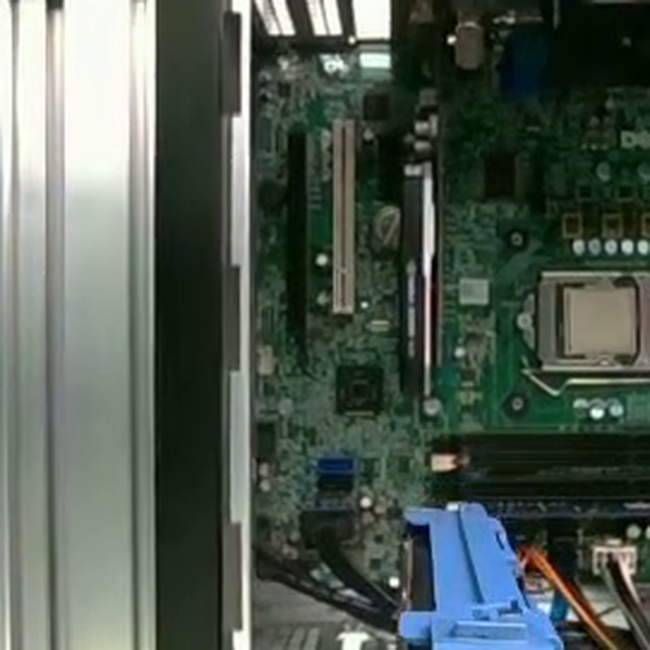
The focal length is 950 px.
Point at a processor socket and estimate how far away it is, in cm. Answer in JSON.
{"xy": [603, 322], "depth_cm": 43.0}
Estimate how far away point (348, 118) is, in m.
0.432
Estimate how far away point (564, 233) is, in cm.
42.7
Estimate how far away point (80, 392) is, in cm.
44.7
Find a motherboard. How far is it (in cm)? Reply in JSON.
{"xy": [524, 293], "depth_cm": 43.3}
